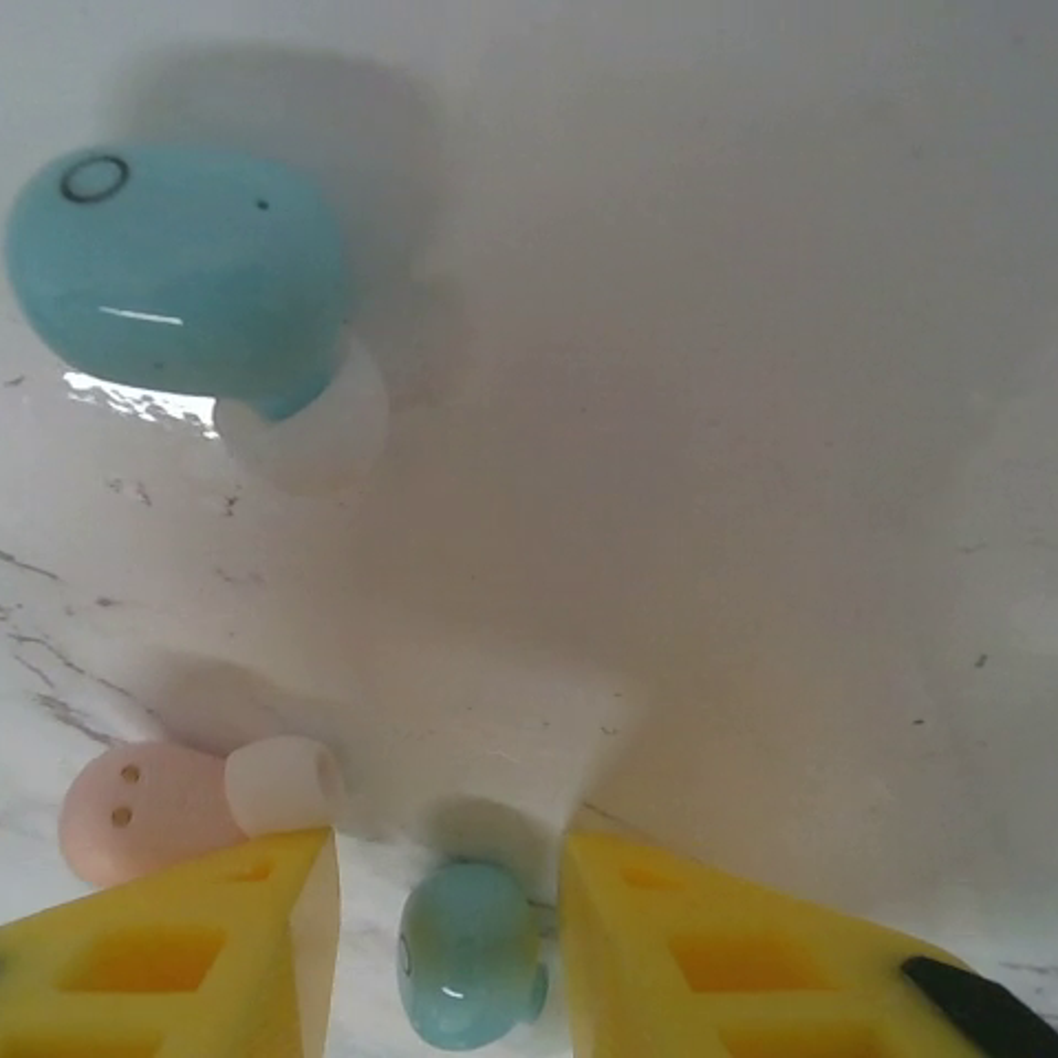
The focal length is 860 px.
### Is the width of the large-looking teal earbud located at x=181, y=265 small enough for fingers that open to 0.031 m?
Yes

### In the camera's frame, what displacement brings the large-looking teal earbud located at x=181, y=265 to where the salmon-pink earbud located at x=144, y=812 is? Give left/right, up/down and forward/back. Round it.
Left 0.02 m / down 0.04 m / forward 0.04 m

